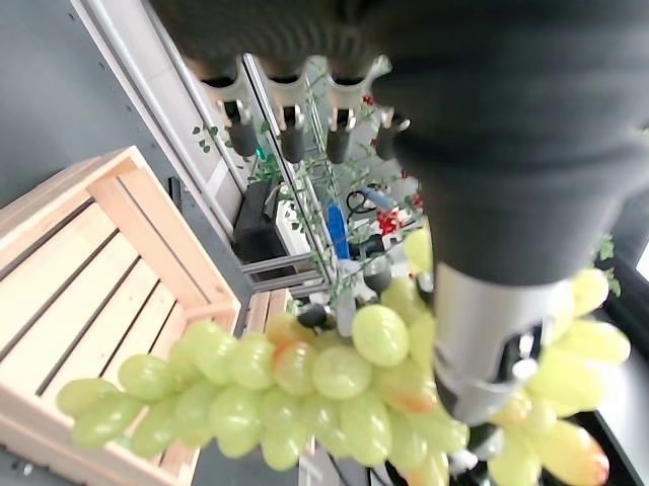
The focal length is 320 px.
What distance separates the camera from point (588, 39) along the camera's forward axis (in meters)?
0.041

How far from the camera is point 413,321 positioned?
135 millimetres

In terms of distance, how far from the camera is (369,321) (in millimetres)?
129

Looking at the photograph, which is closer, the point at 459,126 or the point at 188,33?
the point at 459,126

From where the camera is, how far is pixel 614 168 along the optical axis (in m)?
0.050

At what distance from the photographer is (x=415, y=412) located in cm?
13.1

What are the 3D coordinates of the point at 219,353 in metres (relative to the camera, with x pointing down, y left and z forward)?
(0.045, 0.054, 0.154)

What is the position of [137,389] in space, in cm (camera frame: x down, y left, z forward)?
(6.5, 9.7, 16.0)

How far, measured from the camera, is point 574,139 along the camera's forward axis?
4.7 cm

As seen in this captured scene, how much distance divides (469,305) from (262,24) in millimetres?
76

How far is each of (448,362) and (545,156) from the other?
0.056 meters

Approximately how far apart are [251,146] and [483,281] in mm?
147

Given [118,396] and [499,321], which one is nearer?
[499,321]

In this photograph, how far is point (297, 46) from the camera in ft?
0.243

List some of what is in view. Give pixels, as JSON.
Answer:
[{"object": "grapes", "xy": [335, 385]}]

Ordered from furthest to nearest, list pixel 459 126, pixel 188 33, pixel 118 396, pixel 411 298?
pixel 118 396, pixel 411 298, pixel 188 33, pixel 459 126

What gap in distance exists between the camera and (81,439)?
158 mm

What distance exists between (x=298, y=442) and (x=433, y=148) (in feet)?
0.470
